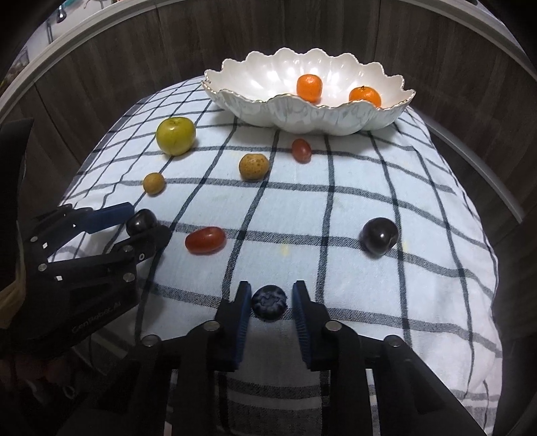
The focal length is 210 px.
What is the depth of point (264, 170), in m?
0.176
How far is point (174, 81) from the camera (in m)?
0.464
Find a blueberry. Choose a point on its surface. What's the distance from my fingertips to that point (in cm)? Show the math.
Where the fingertips would meet: at (272, 288), depth ≈ 12.9 cm
Blueberry: at (269, 302), depth ≈ 11.5 cm
Forward = object depth - fingertip depth = 11.5 - 12.9 = -1.4 cm
Right of the fingertips ≈ -0.2 cm
Down from the fingertips ≈ 0.5 cm
Distance = √(forward² + right² + down²) = √((-1.4)² + (-0.2)² + 0.5²) = 1.5 cm
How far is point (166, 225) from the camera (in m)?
0.163
